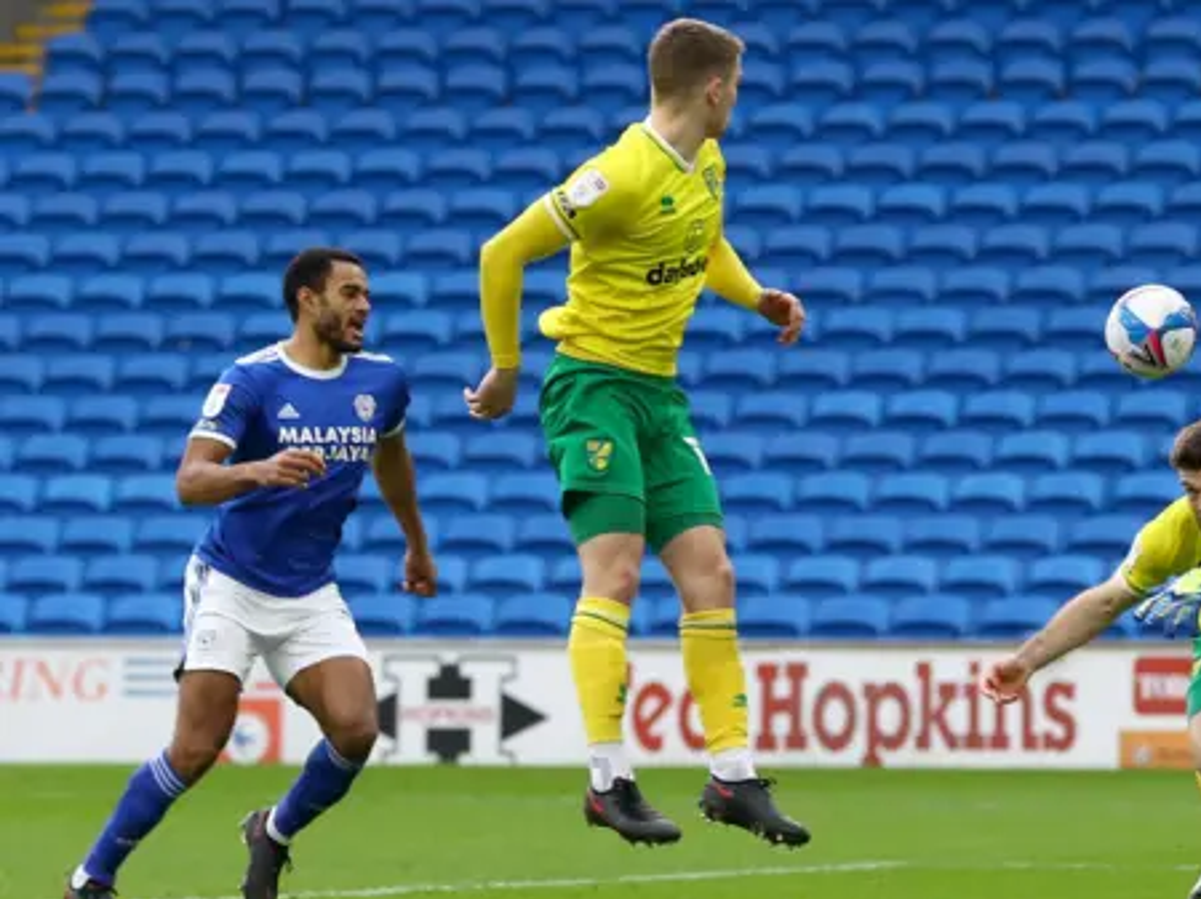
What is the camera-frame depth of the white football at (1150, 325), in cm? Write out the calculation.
Edge pixels: (1150, 283), (1150, 379)
Physical size across the view ≈ 28.2 cm
Size in the image = 379 − 283 = 96 px
Focal length ≈ 5810 px
Depth = focal length × physical size ÷ size in the image = 5810 × 28.2 ÷ 96 = 1706.7 cm
